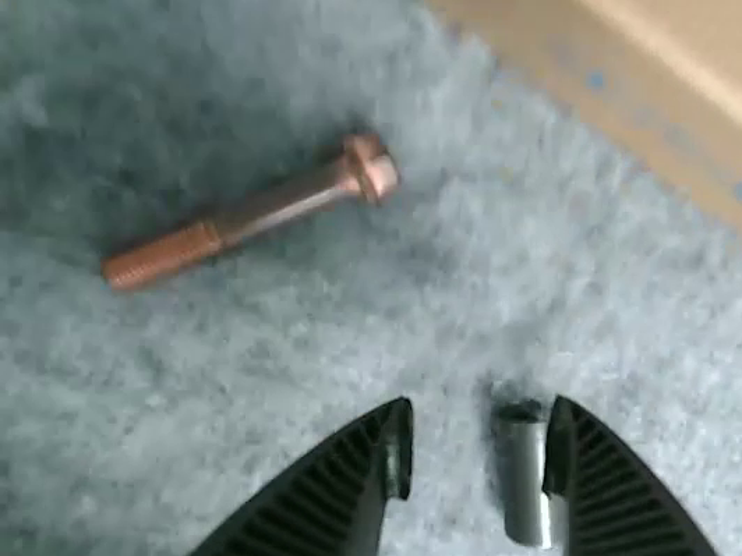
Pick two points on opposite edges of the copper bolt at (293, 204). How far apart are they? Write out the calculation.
Actual size ≈ 7.0 cm
Edges: (125, 289), (390, 156)
Apparent size = √((390 - 125)² + (289 - 156)²) = 297 px
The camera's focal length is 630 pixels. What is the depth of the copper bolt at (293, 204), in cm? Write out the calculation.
Distance = focal length · actual size / apparent size = 630 · 7.0 / 297 = 14.8 cm
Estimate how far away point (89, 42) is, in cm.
14.7
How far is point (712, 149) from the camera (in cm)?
13.7
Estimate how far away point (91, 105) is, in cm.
14.8
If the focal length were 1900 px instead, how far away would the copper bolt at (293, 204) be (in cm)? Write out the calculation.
Distance = focal length · actual size / apparent size = 1900 · 7.0 / 297 = 44.8 cm
